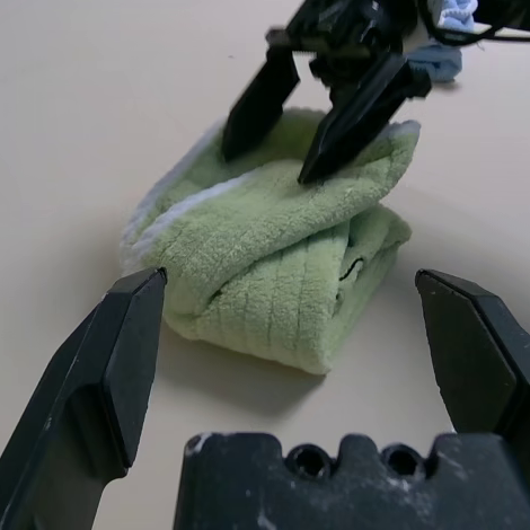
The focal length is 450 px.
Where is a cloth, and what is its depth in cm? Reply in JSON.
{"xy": [275, 262], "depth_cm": 20.6}
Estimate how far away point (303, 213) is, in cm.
20.6
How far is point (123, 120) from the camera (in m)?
0.421
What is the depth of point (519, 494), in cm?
5.5
